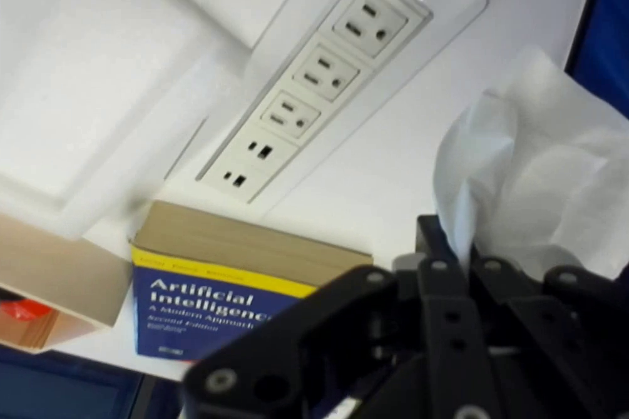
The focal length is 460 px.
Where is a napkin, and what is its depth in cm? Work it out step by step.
Location: (552, 181)
Endpoints: (457, 118), (628, 262)
Size in pixels = √((628 − 457)² + (262 − 118)²) = 224 px
True size ≈ 8.0 cm
Depth = focal length × true size ÷ size in pixels = 460 × 8.0 ÷ 224 = 16.4 cm
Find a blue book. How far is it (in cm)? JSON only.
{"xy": [201, 318], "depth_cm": 41.2}
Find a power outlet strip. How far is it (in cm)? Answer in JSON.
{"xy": [313, 87], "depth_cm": 26.2}
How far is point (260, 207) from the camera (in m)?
0.35
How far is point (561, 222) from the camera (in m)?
0.15
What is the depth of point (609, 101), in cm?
19.0
